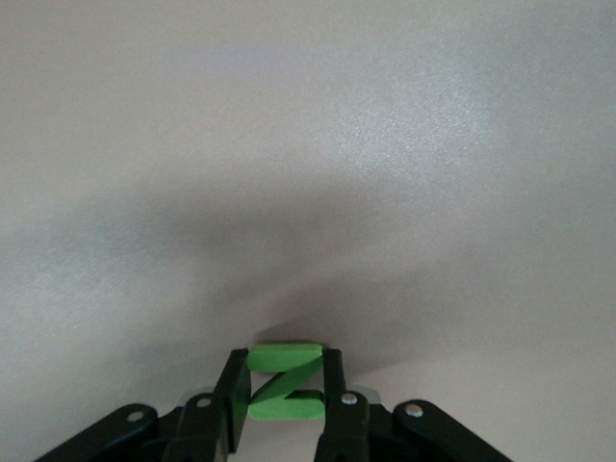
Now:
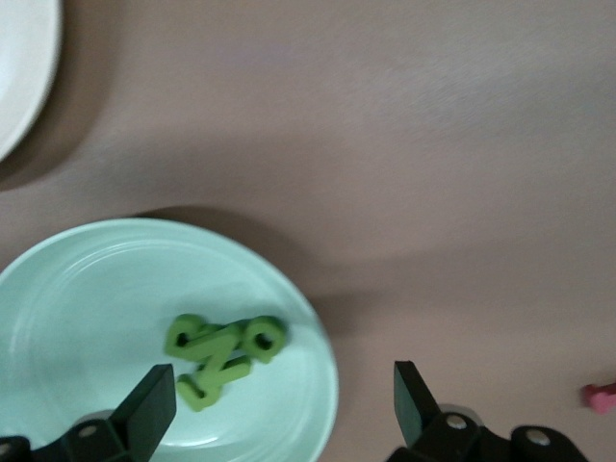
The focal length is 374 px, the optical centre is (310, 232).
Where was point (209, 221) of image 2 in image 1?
out of view
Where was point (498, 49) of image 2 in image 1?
[35, 405]
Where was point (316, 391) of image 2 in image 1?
out of view
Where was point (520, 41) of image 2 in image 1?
[55, 393]
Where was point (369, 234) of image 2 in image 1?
out of view
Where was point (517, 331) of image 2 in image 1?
out of view
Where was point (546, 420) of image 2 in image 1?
out of view
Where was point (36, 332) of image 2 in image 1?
out of view
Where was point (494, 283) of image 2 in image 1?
out of view
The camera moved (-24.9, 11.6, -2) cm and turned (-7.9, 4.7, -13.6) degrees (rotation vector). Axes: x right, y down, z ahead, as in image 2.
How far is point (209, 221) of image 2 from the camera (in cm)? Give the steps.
Match in image 1: out of view, so can't triangulate
Estimated depth ≈ 20.8 cm
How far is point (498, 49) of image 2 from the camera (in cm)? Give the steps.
Match in image 1: (35, 405)
Lens distortion: small
With the camera's turn undone = (35, 405) rotated by (7.9, -4.7, 13.6) degrees = (-31, 283)
Disparity in x = -31 - 498 = -529 px
Pixels from centre = -31 - 310 = -341 px
Depth = (focal length · move right - pixels from centre · move ahead) / disparity = (374 · (-24.9) - (-341) · (-2)) / (-529) = (-9312.6 - 682) / (-529) = -9994.6 / (-529) = 18.9 cm
